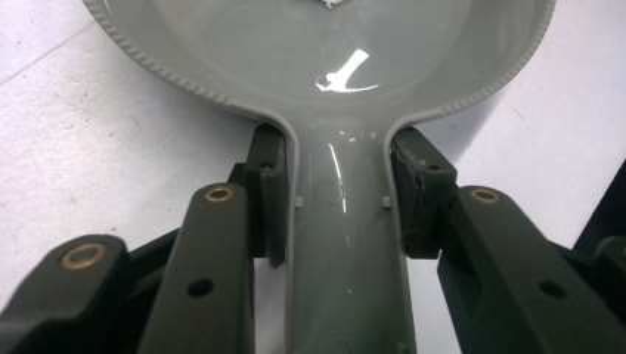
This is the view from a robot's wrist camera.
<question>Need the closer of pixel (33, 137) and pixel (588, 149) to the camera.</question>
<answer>pixel (33, 137)</answer>
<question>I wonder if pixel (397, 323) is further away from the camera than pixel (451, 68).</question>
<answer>no</answer>
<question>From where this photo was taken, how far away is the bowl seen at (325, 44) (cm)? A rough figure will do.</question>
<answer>13</answer>
